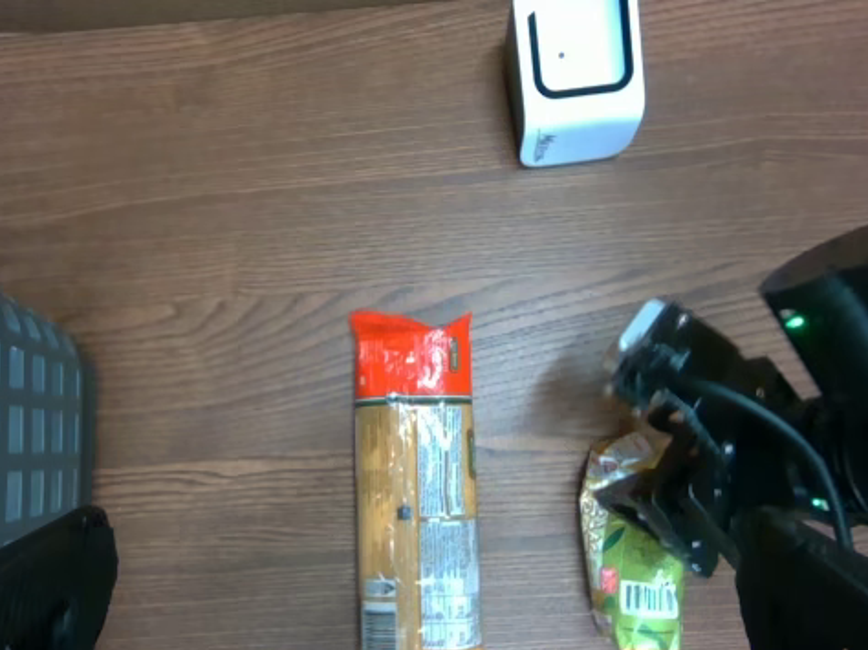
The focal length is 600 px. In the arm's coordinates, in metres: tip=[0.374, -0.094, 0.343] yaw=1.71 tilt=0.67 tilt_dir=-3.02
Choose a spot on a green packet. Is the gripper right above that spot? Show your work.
Green packet: pixel (636, 574)
Spot straight below the gripper: (408, 481)
Error right in the image ≈ 0.152 m
Error up in the image ≈ -0.059 m
Image right, in the arm's axes = (cos(yaw), sin(yaw)) = (cos(1.71), sin(1.71)) = (-0.139, 0.990)
Image up, in the arm's axes = (-sin(yaw), cos(yaw)) = (-0.990, -0.139)
Move = error right × image right + error up × image up = 0.152 × (-0.139, 0.990) + (-0.059) × (-0.990, -0.139) = (0.037, 0.159) m
Goal = tip + move = (0.374, -0.094) + (0.037, 0.159) = (0.411, 0.065) m
Distance to move = √(0.037² + 0.159²) = 0.163 m
Lined up (within 0.02 m)? 0.163 ≥ 0.02, so no
